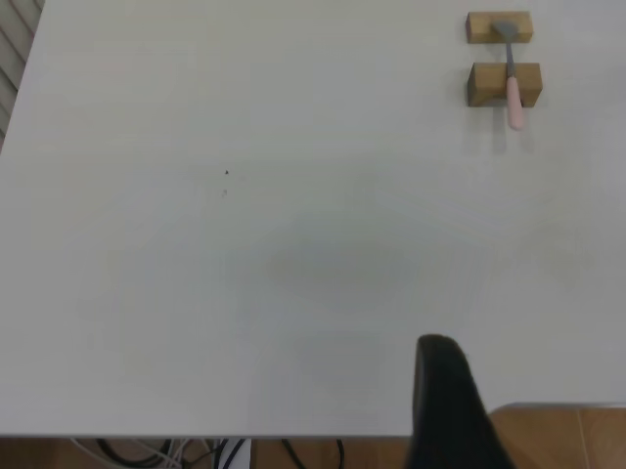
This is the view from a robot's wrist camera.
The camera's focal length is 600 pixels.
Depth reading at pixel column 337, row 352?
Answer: It's about 476 mm away.
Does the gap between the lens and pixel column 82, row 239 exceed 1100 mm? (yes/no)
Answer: no
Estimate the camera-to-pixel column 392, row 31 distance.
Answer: That's 619 mm.
